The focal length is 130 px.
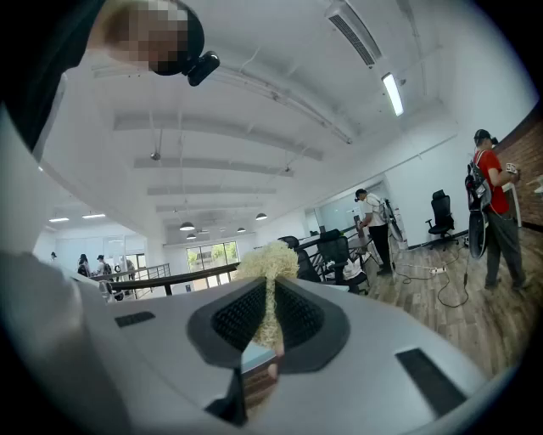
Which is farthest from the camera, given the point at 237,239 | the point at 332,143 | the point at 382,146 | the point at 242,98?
the point at 237,239

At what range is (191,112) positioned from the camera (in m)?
1.80

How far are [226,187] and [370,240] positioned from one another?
16.488ft

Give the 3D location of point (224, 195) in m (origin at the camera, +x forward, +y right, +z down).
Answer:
(5.351, -2.039, -0.668)

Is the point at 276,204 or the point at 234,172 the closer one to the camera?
the point at 234,172

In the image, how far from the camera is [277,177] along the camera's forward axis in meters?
5.06

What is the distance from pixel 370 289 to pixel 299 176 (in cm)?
449.2

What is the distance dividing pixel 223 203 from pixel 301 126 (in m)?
4.82

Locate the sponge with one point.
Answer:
(268, 258)

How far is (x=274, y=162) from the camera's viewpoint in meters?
4.28

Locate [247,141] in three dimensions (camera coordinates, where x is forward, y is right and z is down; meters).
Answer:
(3.034, -0.616, -1.807)

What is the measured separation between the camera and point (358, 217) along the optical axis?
11.264 feet

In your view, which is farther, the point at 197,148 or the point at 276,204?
the point at 276,204

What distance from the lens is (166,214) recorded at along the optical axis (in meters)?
5.02

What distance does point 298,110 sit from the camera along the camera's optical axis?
6.677 ft

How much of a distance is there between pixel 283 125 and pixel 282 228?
4.45m

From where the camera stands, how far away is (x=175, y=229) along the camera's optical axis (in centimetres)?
563.3

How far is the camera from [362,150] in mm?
3019
